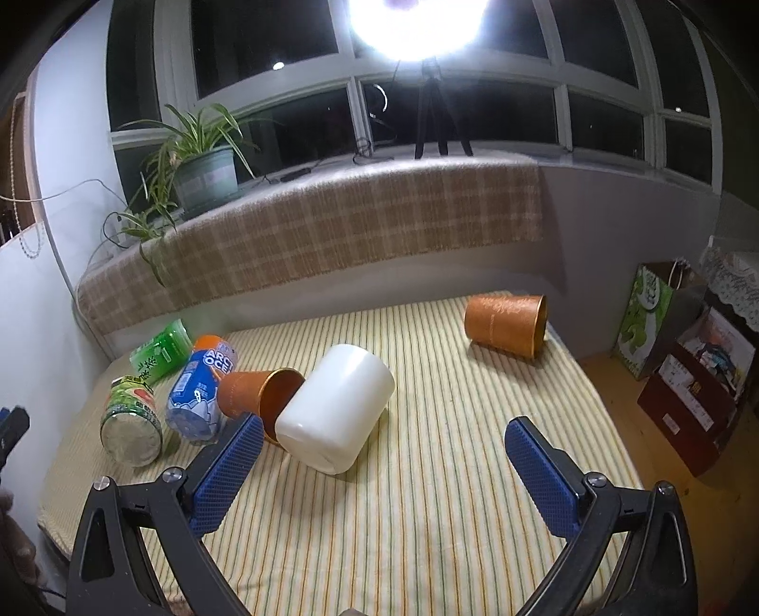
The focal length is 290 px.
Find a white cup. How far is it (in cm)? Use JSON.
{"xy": [330, 415], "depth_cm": 20.7}
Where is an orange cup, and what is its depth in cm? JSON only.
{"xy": [510, 323], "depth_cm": 28.1}
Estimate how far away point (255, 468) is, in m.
0.242
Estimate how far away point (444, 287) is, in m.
0.454
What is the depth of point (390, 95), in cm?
84.7
